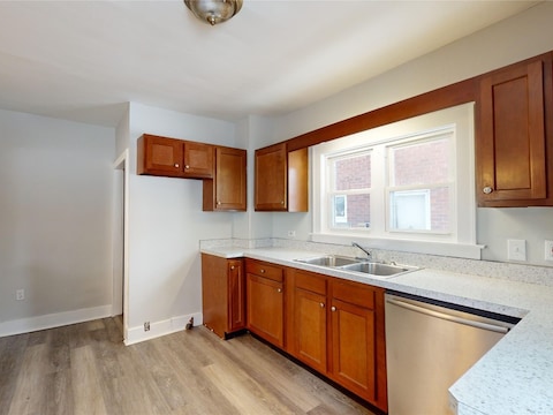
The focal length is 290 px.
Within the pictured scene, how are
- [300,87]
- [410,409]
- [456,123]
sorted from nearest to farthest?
[410,409]
[456,123]
[300,87]

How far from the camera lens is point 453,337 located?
61.7 inches

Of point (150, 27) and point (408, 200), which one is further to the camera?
point (408, 200)

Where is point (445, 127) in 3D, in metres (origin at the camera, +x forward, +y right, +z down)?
(2.25, 1.22, -0.59)

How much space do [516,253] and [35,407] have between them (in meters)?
3.27

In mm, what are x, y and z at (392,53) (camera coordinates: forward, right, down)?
(2222, 836, -1131)

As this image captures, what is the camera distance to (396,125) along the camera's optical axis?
251 cm

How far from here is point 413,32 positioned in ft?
6.51

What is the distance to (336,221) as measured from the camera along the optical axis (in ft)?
10.1

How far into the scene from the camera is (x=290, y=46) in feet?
6.77

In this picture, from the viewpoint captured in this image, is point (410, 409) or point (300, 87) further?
point (300, 87)

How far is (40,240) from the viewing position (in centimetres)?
318

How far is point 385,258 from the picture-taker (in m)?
2.53

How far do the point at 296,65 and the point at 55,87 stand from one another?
217 cm

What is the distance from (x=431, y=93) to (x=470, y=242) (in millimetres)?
1029

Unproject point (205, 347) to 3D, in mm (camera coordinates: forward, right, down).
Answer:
(2792, -707, 1374)

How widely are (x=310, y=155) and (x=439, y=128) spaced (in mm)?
1275

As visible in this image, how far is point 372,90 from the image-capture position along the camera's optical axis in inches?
103

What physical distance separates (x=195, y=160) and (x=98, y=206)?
5.21 ft

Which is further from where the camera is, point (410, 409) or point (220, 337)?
point (220, 337)

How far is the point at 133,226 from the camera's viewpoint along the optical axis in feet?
9.60

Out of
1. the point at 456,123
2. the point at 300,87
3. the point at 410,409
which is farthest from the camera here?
the point at 300,87

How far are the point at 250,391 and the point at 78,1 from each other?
271 cm
